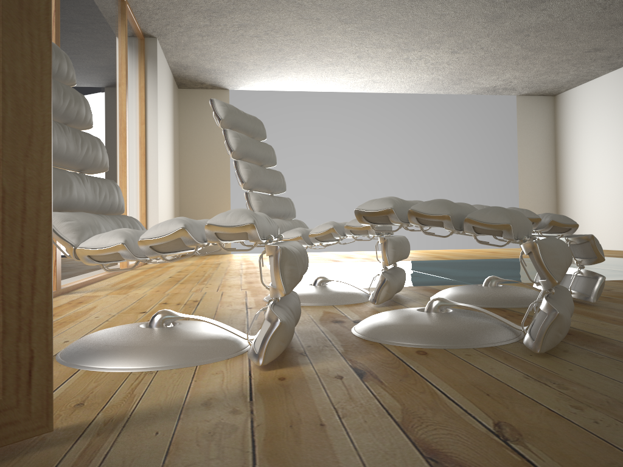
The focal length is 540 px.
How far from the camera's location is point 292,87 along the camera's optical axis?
26.1ft

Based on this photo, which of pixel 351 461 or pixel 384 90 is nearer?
pixel 351 461

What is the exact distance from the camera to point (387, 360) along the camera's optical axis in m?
1.38

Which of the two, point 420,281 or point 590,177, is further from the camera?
point 590,177

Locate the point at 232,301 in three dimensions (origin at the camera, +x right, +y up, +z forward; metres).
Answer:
(-0.38, -0.40, 2.59)

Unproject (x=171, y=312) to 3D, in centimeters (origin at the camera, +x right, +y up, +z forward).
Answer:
(-41, -28, 157)

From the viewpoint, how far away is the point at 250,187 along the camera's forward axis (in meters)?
2.60

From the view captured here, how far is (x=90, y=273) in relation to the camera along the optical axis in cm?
366

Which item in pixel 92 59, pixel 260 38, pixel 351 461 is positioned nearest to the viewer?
pixel 351 461

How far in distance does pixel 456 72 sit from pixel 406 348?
646 cm

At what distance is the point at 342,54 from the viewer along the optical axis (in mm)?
6496

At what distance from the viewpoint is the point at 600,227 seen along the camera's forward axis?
7.66m

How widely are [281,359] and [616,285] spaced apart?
242cm

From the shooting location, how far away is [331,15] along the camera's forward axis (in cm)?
531

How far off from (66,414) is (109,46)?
3.89 metres

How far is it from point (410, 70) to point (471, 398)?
6627mm

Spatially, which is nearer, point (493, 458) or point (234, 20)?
point (493, 458)

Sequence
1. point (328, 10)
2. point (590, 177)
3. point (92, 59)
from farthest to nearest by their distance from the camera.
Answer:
1. point (590, 177)
2. point (328, 10)
3. point (92, 59)

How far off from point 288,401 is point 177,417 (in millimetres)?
213

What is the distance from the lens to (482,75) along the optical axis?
24.6 feet

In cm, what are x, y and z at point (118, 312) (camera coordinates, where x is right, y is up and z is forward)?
(-82, -40, 229)

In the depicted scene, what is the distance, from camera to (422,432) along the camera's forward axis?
0.89 m

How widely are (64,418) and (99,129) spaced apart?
3.31 m
